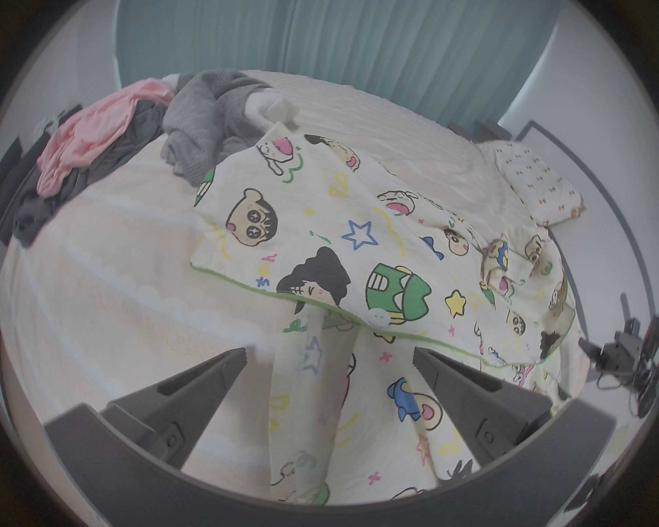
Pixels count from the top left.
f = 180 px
The estimated depth of the point at (455,185) from the camera is 307mm.
The picture puts the point at (383,145) at a depth of 309mm.
The picture puts the point at (420,217) at a depth of 183mm.
The point at (282,261) sits 131mm from the camera.
